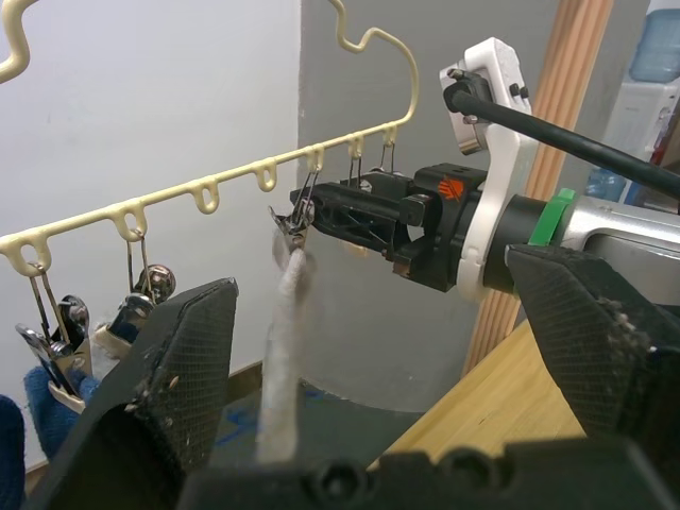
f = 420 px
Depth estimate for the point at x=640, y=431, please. ~6.4 cm
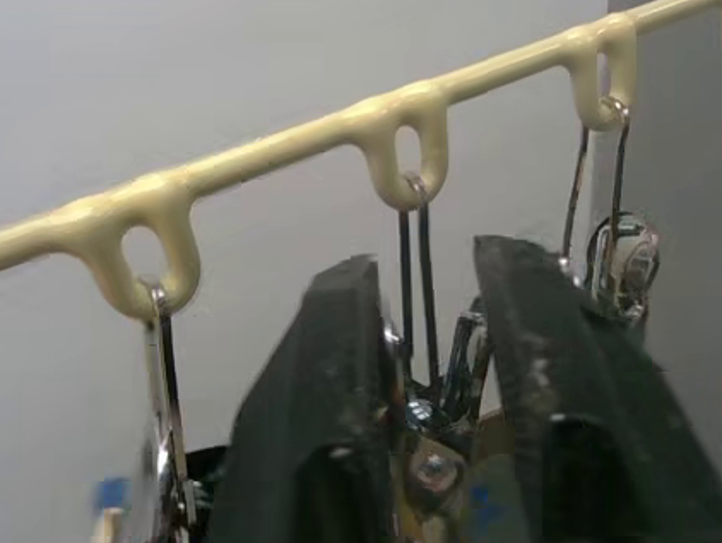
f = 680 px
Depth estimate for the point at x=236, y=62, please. ~64.2 cm
